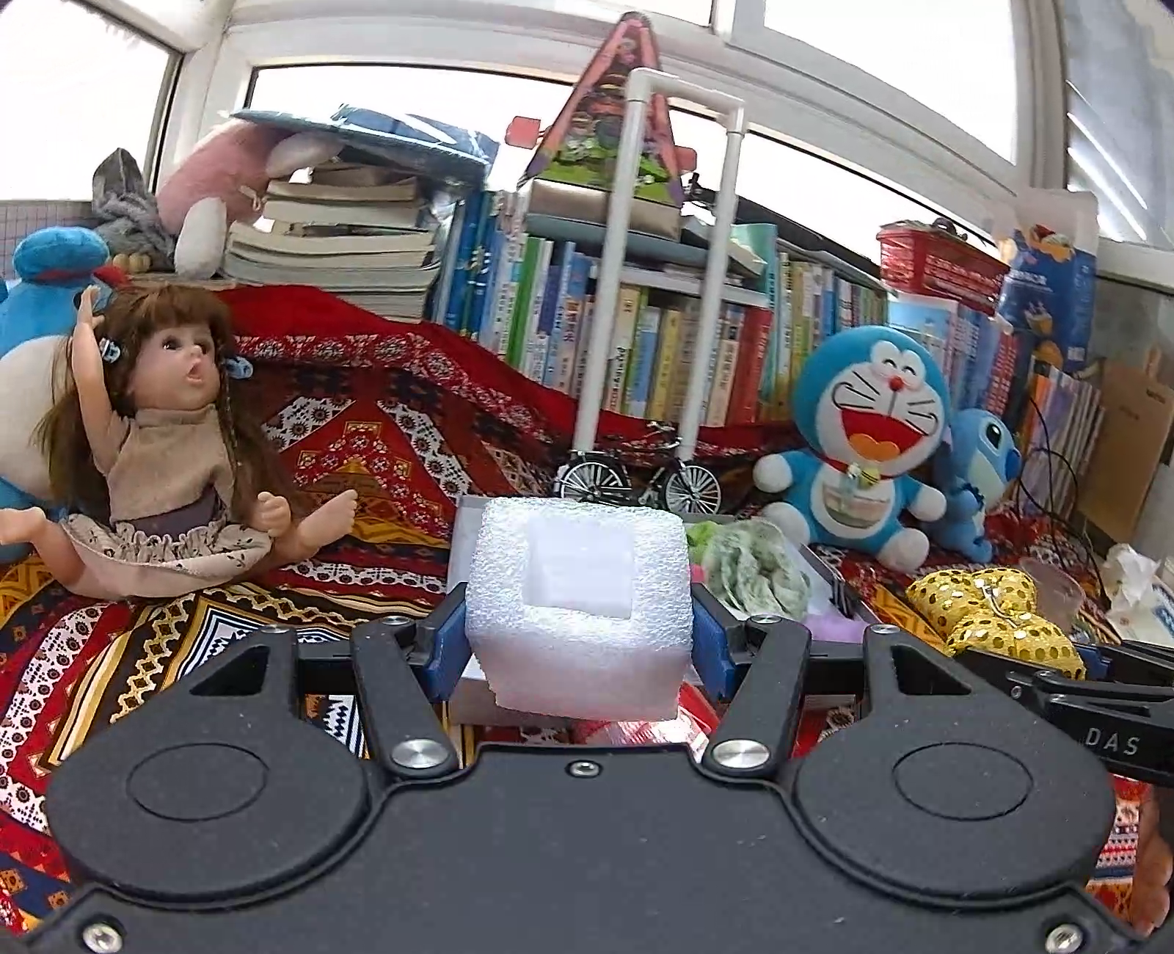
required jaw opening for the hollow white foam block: 53 mm.
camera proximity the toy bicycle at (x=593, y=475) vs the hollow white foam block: The hollow white foam block.
